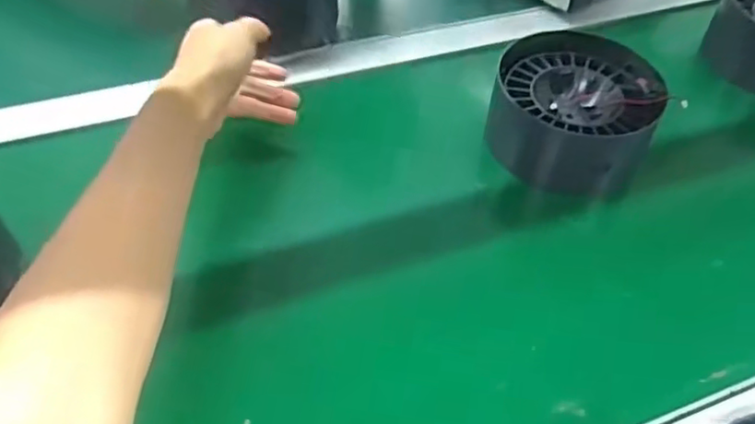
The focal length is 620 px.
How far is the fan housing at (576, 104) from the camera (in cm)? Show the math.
Edges: (486, 115), (662, 115)
Real size ≈ 16.0 cm
Apparent size = 662 - 486 = 176 px
Depth = focal length * real size / apparent size = 620 * 16.0 / 176 = 56.4 cm
